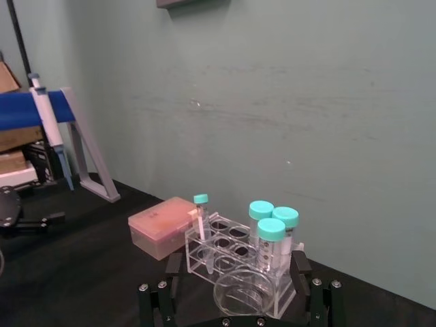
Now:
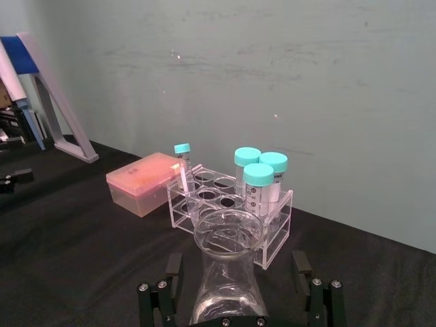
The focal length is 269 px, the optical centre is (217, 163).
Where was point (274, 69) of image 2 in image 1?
[288, 119]
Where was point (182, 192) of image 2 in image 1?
[199, 240]
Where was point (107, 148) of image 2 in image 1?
[127, 187]
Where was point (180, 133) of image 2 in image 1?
[197, 174]
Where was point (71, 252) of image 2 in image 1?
[92, 293]
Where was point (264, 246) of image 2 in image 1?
[276, 298]
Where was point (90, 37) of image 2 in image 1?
[118, 83]
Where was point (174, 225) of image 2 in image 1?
[189, 271]
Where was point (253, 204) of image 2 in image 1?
[266, 257]
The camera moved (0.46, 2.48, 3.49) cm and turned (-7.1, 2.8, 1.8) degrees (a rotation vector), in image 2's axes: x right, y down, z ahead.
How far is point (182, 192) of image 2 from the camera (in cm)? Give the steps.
Same point in image 1: (199, 240)
Lens distortion: small
Corrected for the turn = (199, 240) rotated by (7.1, -2.8, -1.8) degrees = (188, 206)
Disparity in y = 206 - 192 = 14 px
Pixels from centre = 206 - 163 = 43 px
Depth = (focal length * move down - pixels from centre * move ahead) / disparity = (269 * 2.48 - 43 * 3.49) / 14 = (667.12 - 150.07) / 14 = 517.05 / 14 = 36.9 cm
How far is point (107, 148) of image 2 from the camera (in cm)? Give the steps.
Same point in image 1: (127, 187)
Lens distortion: small
Corrected for the turn = (127, 187) rotated by (7.1, -2.8, -1.8) degrees = (113, 157)
Disparity in y = 157 - 148 = 9 px, too small to triangulate
Depth ~ 68.6 cm
